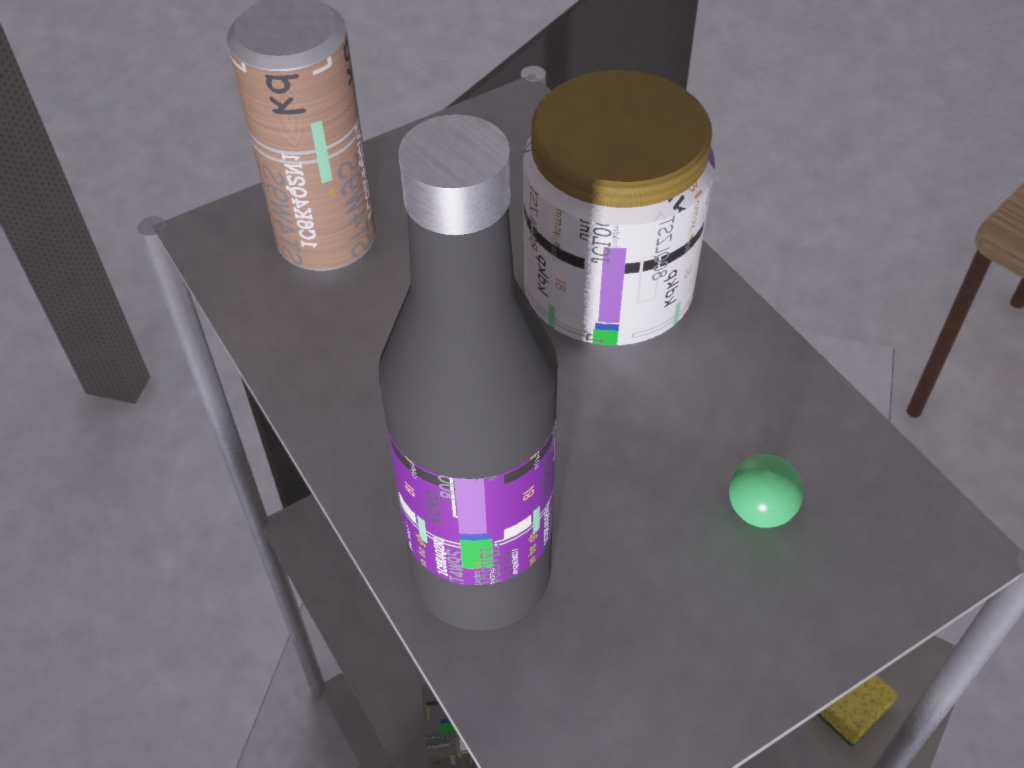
What is the direct line distance between point 404,650 and the jar at pixel 615,205?
Answer:
about 425mm
Depth of the ball at pixel 766,491 from the viewer?
Answer:
about 478mm
Along the viewing direction, how far away is the jar at pixel 615,205?
Answer:
about 489mm
